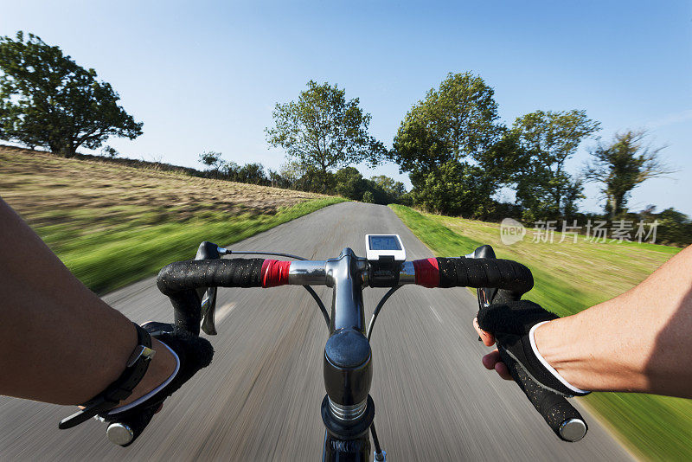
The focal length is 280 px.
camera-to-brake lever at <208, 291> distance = 35.8 centimetres.
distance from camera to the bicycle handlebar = 28.3 centimetres.
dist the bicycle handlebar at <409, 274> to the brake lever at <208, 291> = 25.1 centimetres.
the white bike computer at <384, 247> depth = 28.0 centimetres.
